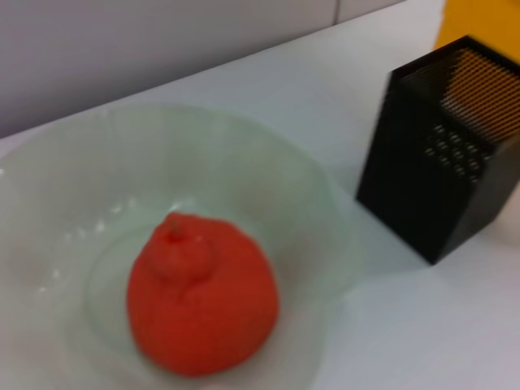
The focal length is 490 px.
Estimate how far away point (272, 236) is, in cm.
31.5
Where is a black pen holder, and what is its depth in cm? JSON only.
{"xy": [443, 163], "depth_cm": 27.4}
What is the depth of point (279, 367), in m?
0.262
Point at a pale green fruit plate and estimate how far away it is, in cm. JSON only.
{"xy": [309, 187], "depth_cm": 30.5}
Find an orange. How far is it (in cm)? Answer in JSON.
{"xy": [202, 301], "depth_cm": 24.8}
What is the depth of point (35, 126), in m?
0.412
